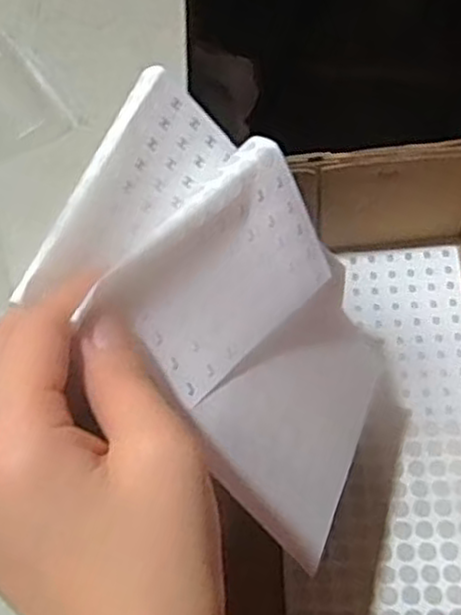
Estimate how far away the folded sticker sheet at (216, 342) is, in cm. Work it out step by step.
Endpoints: (149, 68), (315, 572)
Actual size ≈ 22.3 cm
Apparent size = √((315 - 149)² + (572 - 68)²) = 531 px
Focal length ≈ 730 px
Depth = focal length · actual size / apparent size = 730 · 22.3 / 531 = 30.7 cm
